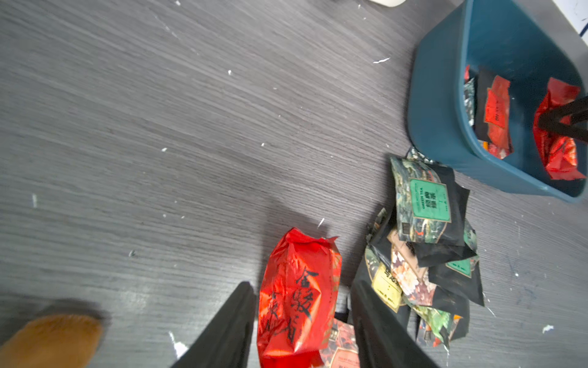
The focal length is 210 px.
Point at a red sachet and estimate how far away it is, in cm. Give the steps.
Location: (299, 290)
Opposite edges: (259, 295), (335, 306)
Size in the image = √((335 - 259)² + (306 - 295)²) = 77 px
Physical size ≈ 5.6 cm
Distance = focal length · physical size / size in the image = 210 · 5.6 / 77 = 15.3 cm
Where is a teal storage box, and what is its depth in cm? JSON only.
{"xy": [488, 35], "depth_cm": 23.6}
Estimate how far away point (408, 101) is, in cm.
22.3
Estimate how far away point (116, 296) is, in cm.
12.5
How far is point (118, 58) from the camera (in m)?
0.13
